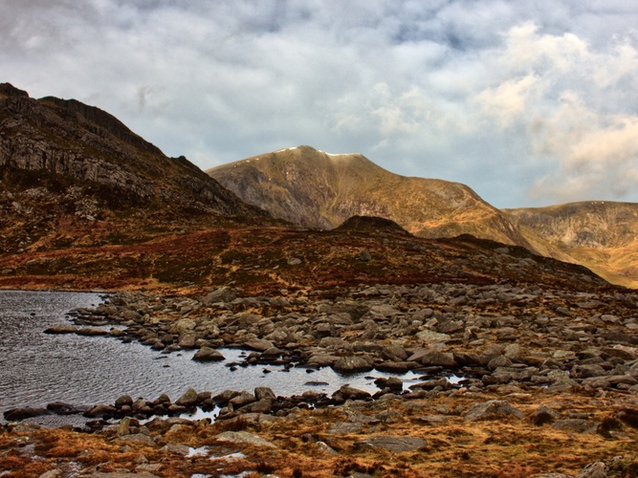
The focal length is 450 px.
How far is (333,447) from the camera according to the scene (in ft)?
60.2

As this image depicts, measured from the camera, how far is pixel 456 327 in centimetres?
4699

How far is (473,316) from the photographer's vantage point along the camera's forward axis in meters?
51.6

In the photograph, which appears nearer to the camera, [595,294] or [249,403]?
[249,403]

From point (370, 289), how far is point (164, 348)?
1455 inches

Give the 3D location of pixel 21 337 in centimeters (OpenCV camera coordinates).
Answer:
(-2909, 980, 4679)

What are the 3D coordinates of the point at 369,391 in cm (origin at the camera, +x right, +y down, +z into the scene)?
(343, 1021, 2997)

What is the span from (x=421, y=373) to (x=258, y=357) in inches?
547

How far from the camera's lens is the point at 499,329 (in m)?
45.6

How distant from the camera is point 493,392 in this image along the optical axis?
90.4 feet

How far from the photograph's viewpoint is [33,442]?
19.4 meters

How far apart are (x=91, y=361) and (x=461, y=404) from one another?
2944 cm

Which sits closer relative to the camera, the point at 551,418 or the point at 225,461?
the point at 225,461

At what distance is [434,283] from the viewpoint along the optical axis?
78.1m

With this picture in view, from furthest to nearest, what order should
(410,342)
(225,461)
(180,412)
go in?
(410,342), (180,412), (225,461)

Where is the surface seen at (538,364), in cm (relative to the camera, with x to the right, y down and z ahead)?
(1675, 966, 3339)

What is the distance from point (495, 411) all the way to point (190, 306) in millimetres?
50901

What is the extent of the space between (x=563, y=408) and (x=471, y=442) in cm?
733

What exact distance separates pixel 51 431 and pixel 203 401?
316 inches

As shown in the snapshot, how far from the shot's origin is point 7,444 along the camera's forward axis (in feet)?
61.9

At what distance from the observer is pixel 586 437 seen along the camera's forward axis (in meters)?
17.8

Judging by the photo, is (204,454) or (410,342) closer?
(204,454)

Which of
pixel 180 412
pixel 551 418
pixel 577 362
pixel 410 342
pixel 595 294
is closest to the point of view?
pixel 551 418
